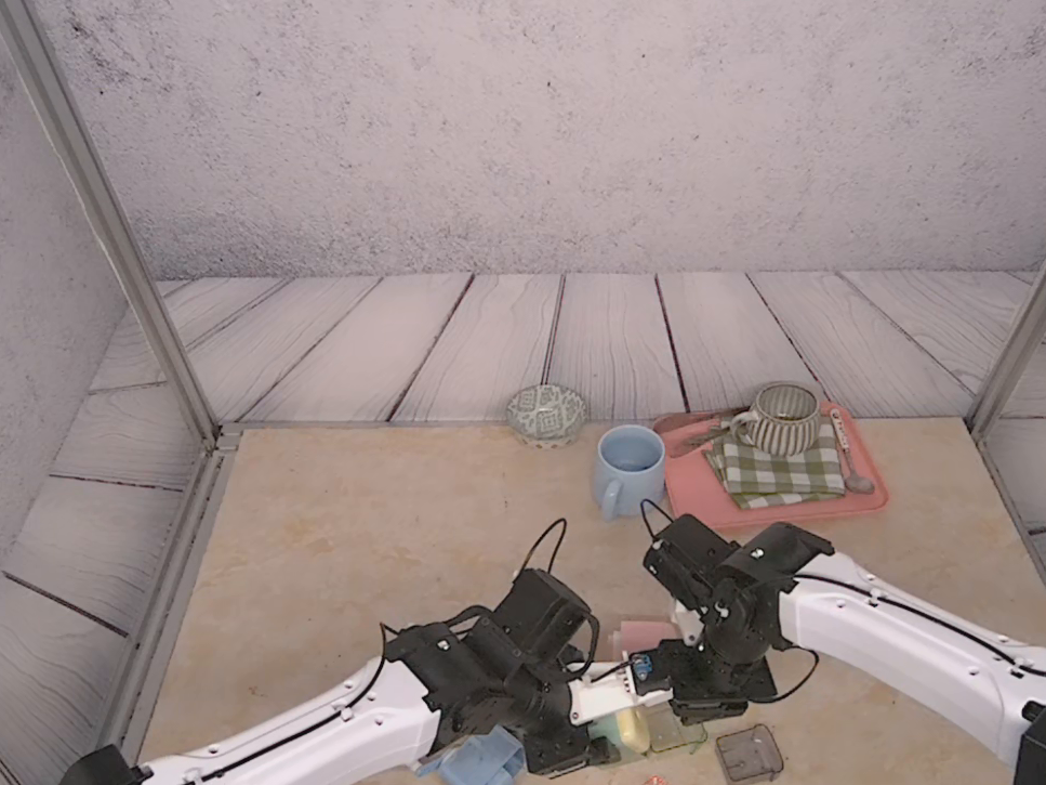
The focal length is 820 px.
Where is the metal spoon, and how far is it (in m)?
(858, 486), 1.144 m
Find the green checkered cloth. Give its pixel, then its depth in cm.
(752, 479), 114.7 cm
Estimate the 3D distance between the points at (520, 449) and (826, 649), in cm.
67.9
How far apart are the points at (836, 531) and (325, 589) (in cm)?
68.8
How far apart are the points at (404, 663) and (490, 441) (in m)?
0.683
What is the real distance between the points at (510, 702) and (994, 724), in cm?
32.0
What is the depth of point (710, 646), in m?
0.716
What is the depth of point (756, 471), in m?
1.164
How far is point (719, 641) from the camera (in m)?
0.690
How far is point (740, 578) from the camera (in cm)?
60.4
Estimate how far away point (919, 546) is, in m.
1.098
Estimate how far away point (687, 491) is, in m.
1.145
